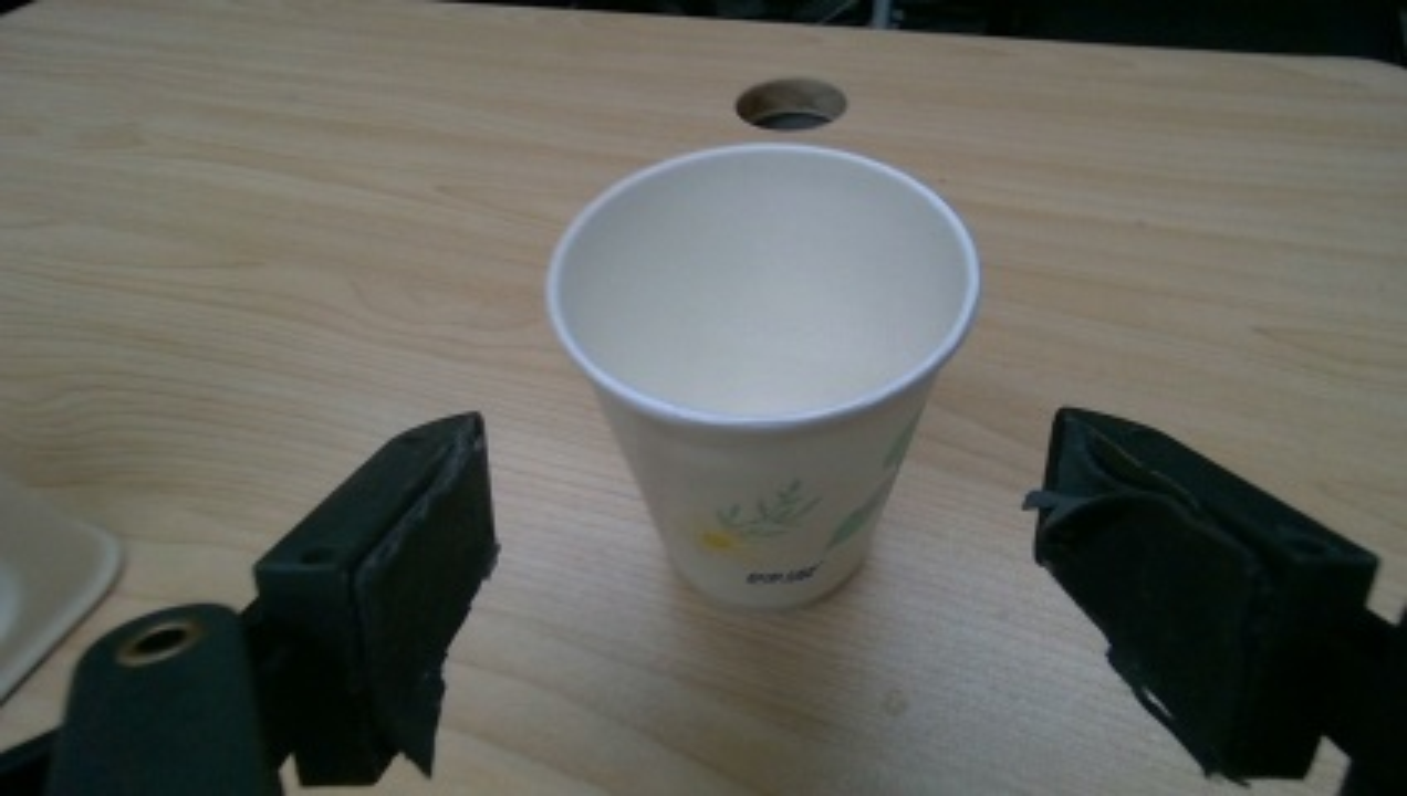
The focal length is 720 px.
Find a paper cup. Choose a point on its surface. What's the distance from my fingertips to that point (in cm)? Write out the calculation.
Where the fingertips would meet: pixel (759, 439), depth ≈ 11.2 cm
Paper cup: pixel (764, 356), depth ≈ 16.6 cm
Forward = object depth - fingertip depth = 16.6 - 11.2 = 5.4 cm
Right of the fingertips ≈ 0.6 cm
Down from the fingertips ≈ -1.6 cm
Distance = √(forward² + right² + down²) = √(5.4² + 0.6² + (-1.6)²) = 5.7 cm
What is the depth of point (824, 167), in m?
0.142
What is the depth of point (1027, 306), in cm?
22.8
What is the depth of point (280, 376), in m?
0.232
